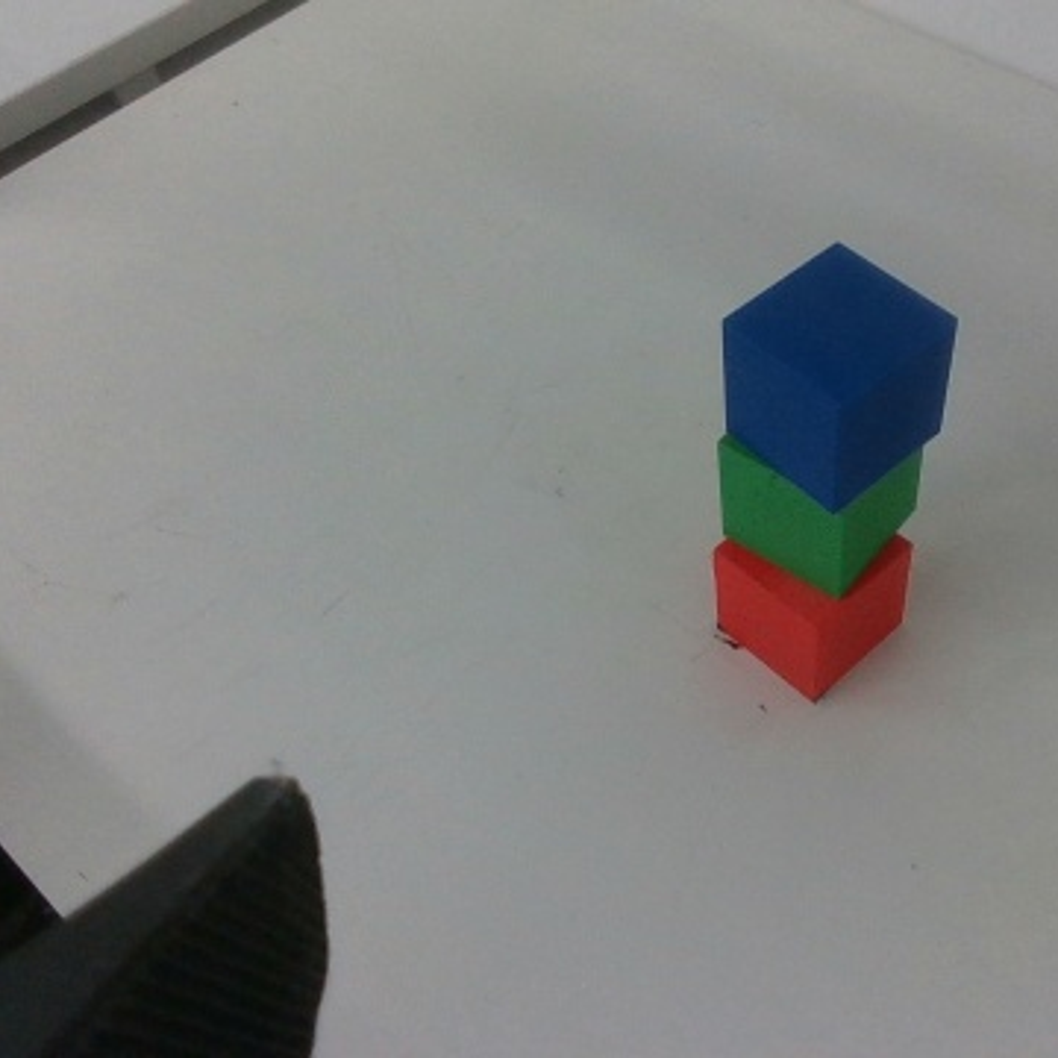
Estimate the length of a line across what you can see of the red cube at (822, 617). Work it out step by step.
Actual size ≈ 6.7 cm
Edge pixels: (717, 621), (902, 615)
Size in the image = √((902 - 717)² + (621 - 615)²) = 185 px
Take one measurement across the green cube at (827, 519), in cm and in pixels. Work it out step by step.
Actual size ≈ 5.8 cm
Edge pixels: (725, 511), (900, 525)
Size in the image = √((900 - 725)² + (525 - 511)²) = 176 px
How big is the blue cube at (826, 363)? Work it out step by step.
Actual size ≈ 6.7 cm
Edge pixels: (749, 303), (923, 439)
Size in the image = √((923 - 749)² + (439 - 303)²) = 221 px
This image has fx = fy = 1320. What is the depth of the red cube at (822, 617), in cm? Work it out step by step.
Depth = focal length · actual size / size in the image = 1320 · 6.7 / 185 = 47.8 cm
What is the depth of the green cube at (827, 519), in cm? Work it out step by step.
Depth = focal length · actual size / size in the image = 1320 · 5.8 / 176 = 43.5 cm
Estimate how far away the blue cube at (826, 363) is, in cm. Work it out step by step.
Depth = focal length · actual size / size in the image = 1320 · 6.7 / 221 = 40.0 cm
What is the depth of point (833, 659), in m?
0.469
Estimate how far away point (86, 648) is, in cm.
51.7
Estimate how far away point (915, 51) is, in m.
0.731
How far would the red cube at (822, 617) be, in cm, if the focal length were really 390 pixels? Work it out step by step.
Depth = focal length · actual size / size in the image = 390 · 6.7 / 185 = 14.1 cm
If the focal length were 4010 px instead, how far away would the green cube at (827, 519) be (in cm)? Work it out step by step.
Depth = focal length · actual size / size in the image = 4010 · 5.8 / 176 = 132.1 cm
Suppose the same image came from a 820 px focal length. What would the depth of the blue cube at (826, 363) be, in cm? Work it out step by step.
Depth = focal length · actual size / size in the image = 820 · 6.7 / 221 = 24.9 cm
